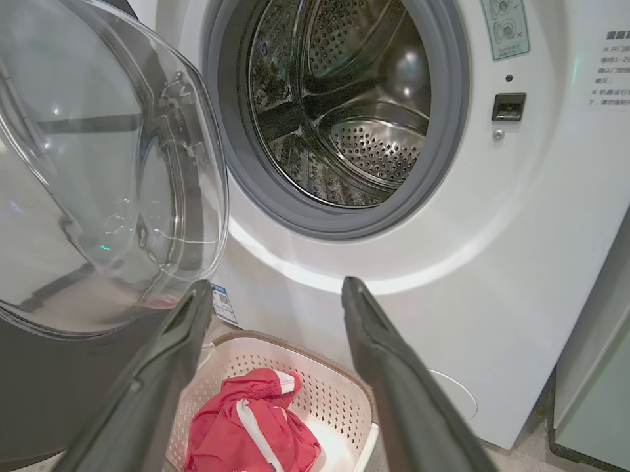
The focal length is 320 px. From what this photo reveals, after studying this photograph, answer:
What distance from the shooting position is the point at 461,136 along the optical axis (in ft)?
1.056

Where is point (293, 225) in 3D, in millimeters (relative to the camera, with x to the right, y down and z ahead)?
(-33, -15, 487)

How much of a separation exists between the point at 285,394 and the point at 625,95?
492 millimetres

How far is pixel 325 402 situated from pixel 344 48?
2.228 feet

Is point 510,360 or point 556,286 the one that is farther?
point 510,360

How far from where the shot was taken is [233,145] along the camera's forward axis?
47.4 cm

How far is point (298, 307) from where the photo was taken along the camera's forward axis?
21.83 inches

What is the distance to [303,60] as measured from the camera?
2.227 ft

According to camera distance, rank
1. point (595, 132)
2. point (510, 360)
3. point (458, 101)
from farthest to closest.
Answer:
point (510, 360)
point (458, 101)
point (595, 132)

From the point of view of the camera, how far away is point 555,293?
33.1 centimetres

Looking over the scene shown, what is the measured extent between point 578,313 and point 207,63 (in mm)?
502

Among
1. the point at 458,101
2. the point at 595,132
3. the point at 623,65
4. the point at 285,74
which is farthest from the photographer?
the point at 285,74

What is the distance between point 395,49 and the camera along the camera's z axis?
2.181 ft

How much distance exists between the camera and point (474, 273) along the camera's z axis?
36.1 centimetres

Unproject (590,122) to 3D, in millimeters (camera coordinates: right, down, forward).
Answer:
(201, -83, 252)

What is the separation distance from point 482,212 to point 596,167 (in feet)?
0.316

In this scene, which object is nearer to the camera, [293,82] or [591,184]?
[591,184]

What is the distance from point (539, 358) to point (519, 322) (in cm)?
5.1

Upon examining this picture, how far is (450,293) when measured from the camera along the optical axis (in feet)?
1.276

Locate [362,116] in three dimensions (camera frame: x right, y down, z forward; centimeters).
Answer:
(10.4, -26.6, 73.4)

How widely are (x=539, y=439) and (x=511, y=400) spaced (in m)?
0.167

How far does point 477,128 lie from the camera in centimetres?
30.7

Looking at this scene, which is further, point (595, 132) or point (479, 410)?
point (479, 410)
